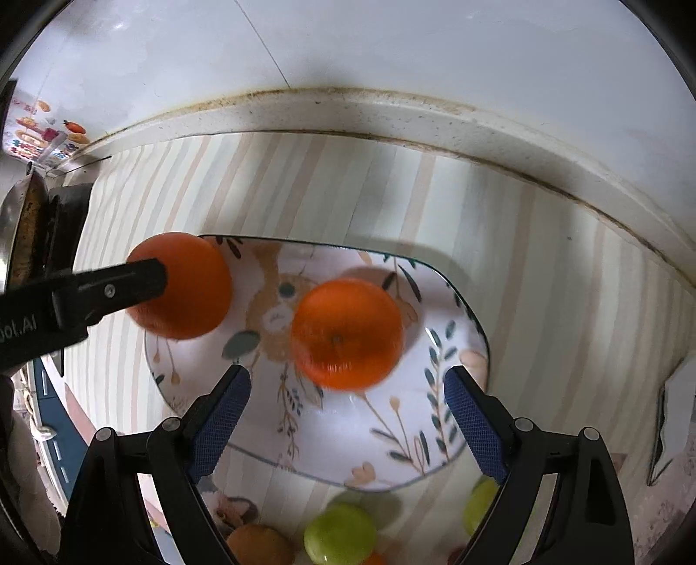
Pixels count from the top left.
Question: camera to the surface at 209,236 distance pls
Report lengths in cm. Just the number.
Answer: 19

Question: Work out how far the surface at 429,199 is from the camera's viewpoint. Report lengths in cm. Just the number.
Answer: 18

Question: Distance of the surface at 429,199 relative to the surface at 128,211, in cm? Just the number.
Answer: 37

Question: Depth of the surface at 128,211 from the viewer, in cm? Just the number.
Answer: 26

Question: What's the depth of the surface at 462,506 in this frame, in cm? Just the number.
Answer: 15

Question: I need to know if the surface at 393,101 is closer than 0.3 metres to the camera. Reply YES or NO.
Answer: YES

